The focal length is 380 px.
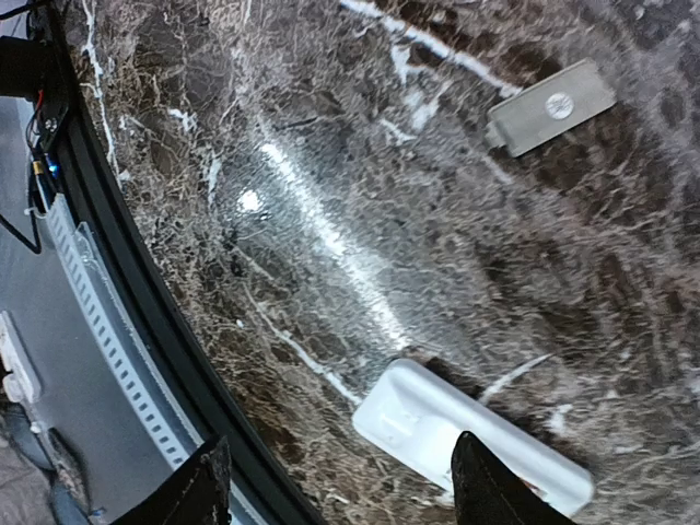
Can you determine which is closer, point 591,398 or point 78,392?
point 591,398

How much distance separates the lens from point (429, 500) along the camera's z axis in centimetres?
18.7

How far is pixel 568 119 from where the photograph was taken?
0.131 m

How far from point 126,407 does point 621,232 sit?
38.3cm

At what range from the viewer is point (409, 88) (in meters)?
0.158

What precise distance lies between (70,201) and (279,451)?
0.282m

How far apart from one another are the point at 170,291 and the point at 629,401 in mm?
281

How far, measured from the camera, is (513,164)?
0.146 meters

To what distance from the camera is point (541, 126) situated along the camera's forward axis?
0.446ft

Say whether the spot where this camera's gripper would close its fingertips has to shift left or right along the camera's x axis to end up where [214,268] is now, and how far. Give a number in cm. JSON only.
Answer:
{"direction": "left", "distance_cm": 7.6}

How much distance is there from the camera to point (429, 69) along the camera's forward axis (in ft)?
0.501

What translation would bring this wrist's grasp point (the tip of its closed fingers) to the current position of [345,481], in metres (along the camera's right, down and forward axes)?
(0.003, 0.085, 0.114)

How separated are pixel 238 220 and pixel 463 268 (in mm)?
123

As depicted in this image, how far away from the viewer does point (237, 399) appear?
229mm

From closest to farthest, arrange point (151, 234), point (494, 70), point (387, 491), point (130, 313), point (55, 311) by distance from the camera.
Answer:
1. point (494, 70)
2. point (387, 491)
3. point (151, 234)
4. point (130, 313)
5. point (55, 311)

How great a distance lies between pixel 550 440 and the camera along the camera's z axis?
15.5 cm

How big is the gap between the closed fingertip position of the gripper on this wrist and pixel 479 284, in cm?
10.1

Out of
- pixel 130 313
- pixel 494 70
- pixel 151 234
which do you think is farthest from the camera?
pixel 130 313

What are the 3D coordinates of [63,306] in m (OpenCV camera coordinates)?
(-0.282, 0.044, 0.310)

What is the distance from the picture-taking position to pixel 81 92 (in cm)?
25.9

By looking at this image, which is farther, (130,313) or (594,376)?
(130,313)

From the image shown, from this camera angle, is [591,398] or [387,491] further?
[387,491]

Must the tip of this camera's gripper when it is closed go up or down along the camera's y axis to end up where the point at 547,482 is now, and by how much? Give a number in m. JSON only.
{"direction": "down", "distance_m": 0.054}

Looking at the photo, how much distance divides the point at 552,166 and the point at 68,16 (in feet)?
1.499

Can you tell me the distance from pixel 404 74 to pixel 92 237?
27.3cm

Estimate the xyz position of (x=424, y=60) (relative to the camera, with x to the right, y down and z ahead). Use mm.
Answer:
(39, -93, 153)

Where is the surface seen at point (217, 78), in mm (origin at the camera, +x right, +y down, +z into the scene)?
(-74, -111, 198)
